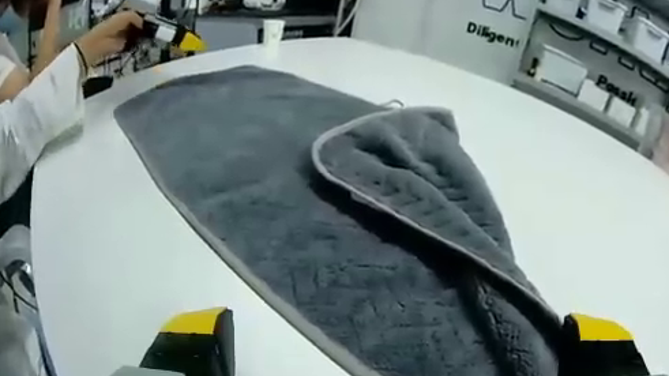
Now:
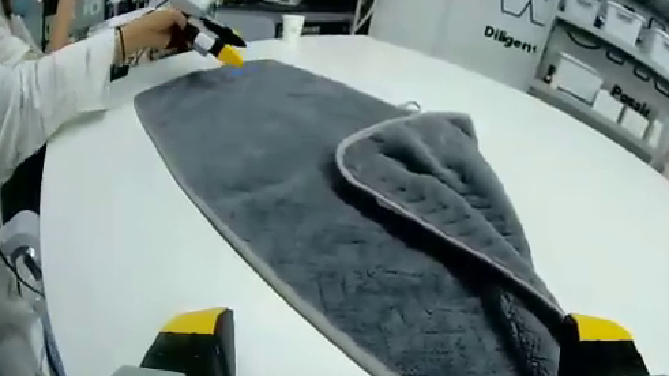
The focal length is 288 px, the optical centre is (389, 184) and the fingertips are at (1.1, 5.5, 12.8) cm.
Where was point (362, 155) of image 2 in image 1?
[338, 151]
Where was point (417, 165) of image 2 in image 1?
[394, 159]
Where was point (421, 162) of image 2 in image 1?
[398, 157]
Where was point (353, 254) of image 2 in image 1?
[327, 249]
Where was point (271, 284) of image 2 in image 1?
[246, 280]
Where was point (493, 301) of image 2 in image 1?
[471, 293]
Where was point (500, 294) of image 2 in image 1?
[477, 286]
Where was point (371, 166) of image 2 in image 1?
[347, 161]
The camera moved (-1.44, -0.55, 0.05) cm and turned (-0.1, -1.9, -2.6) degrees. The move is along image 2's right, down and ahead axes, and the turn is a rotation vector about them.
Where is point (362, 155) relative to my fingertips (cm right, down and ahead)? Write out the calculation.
Same point in image 1: (338, 151)
Lens distortion: too large to triangulate
Estimated depth ≈ 27.0 cm
Right of the camera = (x − centre x) × depth / focal length = (362 − 389) × 27.0 / 288 = -2.5 cm
Down from the camera = (y − centre y) × depth / focal length = (155 − 184) × 27.0 / 288 = -2.7 cm
Offset = (right, down, depth) − fingertips = (-2.5, -2.7, 27.0) − (1.1, 5.5, 12.8) = (-3.6, -8.2, 14.2) cm
If I closed now, would that point be between the fingertips? no
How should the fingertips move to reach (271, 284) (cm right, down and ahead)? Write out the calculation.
Same point in image 1: (246, 280)
Lens distortion: too large to triangulate
Estimated depth ≈ 16.5 cm
Right of the camera ≈ -7.5 cm
Down from the camera ≈ 6.3 cm
Offset = (right, down, depth) − fingertips = (-7.5, 6.3, 16.5) − (1.1, 5.5, 12.8) = (-8.6, 0.8, 3.7) cm
If I closed now, would that point be between the fingertips? no
